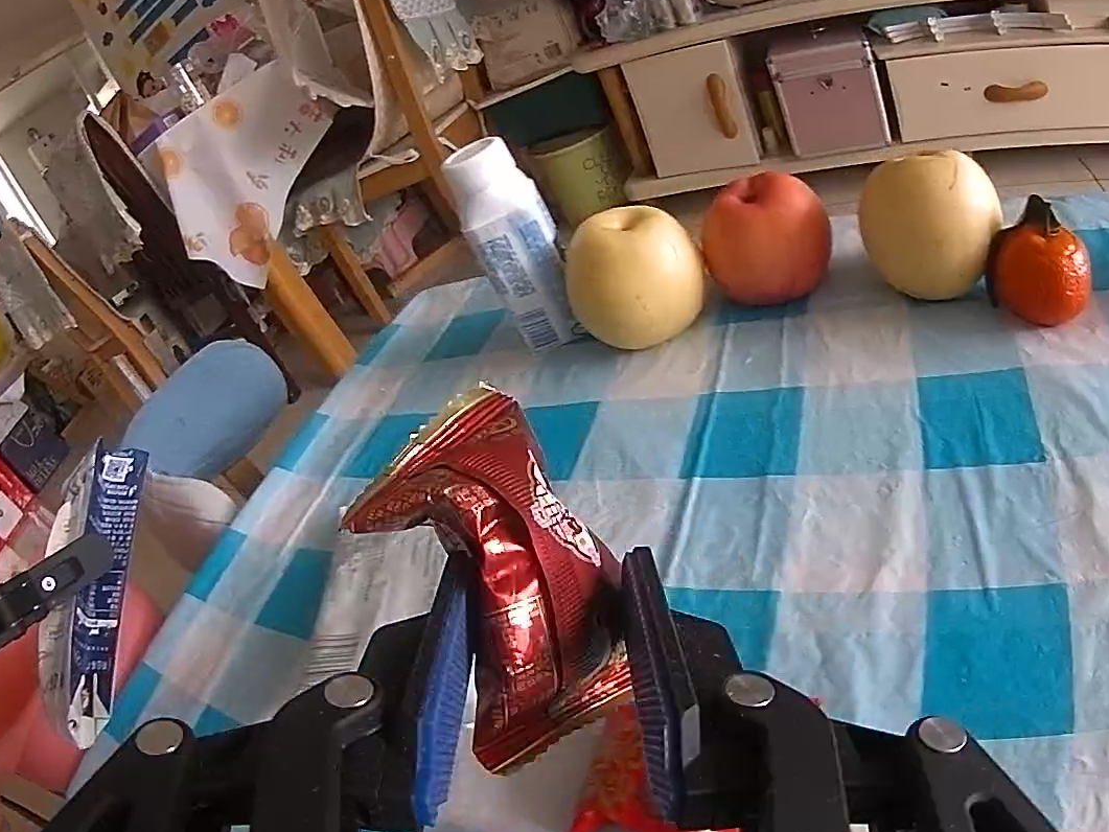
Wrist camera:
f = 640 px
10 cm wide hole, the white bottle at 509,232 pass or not yes
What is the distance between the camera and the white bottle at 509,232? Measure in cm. Depth: 35.5 cm.
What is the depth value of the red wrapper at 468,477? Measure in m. I'd estimate 0.122 m.
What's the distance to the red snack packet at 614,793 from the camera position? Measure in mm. Somewhere near 169 mm.
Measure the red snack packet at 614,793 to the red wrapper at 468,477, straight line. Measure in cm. I'd say 11.9 cm.
